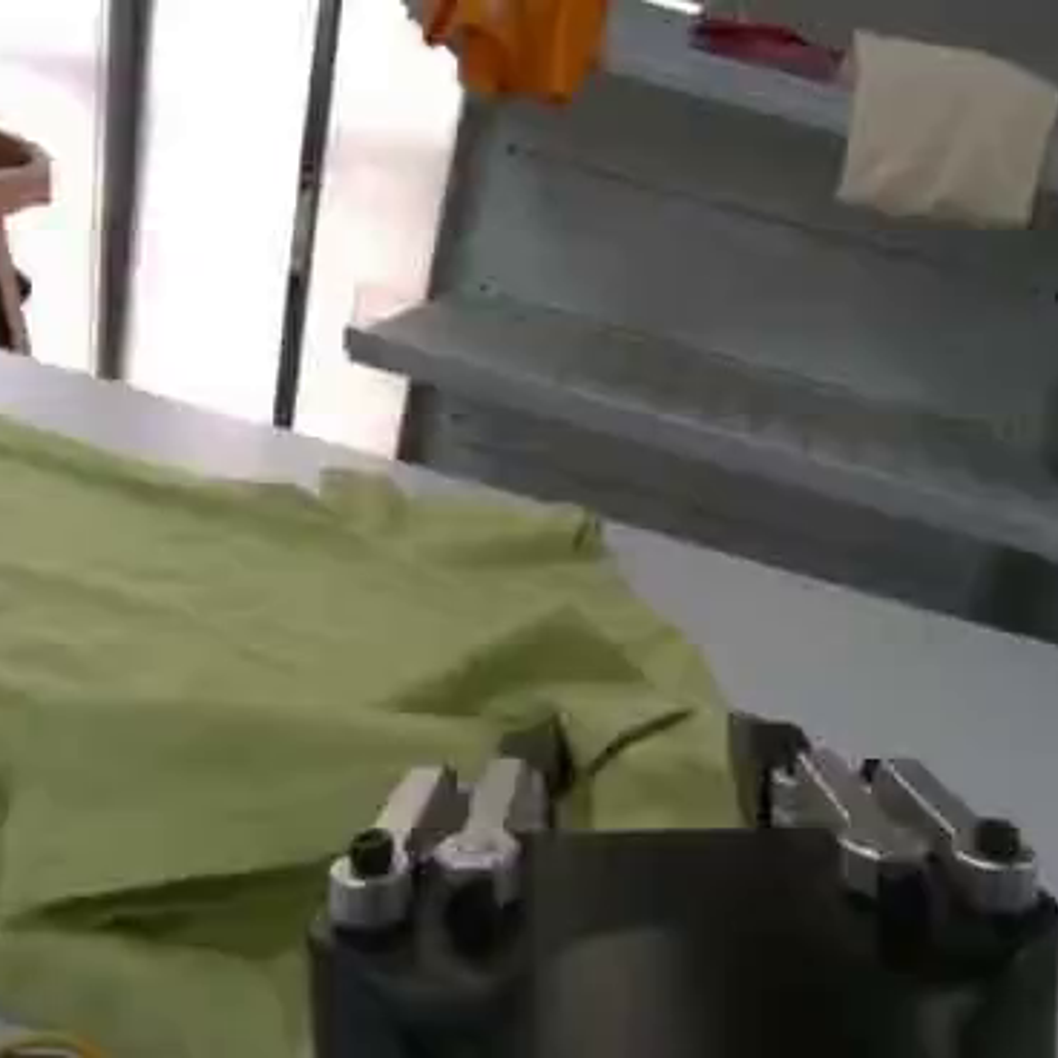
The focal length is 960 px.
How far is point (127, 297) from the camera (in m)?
1.744
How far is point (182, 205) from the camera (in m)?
1.673
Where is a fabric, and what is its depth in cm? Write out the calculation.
Position in the image: (953, 119)
Edges: (853, 119), (1045, 152)
Size in the image = √((1045 − 853)² + (152 − 119)²) = 195 px
Physical size ≈ 18.9 cm
Distance = focal length × physical size / size in the image = 960 × 18.9 / 195 = 93.0 cm
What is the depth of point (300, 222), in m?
0.937
